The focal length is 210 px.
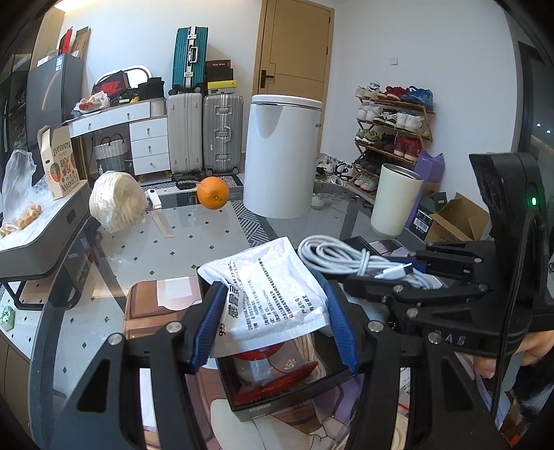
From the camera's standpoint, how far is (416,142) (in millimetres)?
1173

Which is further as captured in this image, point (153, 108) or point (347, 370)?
point (153, 108)

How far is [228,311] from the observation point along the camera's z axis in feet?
0.348

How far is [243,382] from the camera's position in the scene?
116mm

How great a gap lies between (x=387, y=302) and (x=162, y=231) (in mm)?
342

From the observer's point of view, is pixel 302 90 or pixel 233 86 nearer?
pixel 233 86

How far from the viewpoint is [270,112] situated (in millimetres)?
302

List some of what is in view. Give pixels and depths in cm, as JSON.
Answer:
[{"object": "orange", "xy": [213, 192], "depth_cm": 37.1}, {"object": "white tumbler", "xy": [396, 204], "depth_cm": 33.0}, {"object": "white printed sachet", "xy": [274, 294], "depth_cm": 11.9}, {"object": "tall white appliance", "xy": [282, 156], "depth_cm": 34.3}, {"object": "knife", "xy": [159, 215], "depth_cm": 37.0}, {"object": "black box", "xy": [277, 398], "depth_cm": 8.6}]

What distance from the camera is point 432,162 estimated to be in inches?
41.76

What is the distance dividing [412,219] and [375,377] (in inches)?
60.68

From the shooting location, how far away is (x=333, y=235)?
0.366 m

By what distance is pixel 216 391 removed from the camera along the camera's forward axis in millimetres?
137

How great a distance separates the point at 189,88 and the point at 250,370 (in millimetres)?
1897

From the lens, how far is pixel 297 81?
201.1cm

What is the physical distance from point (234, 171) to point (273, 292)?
189.8 cm

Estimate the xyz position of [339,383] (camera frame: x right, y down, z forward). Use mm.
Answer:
(53, 128, 138)

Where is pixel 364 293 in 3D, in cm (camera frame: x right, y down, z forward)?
(6.7, 4.8, 14.7)

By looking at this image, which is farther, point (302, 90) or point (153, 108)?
point (302, 90)
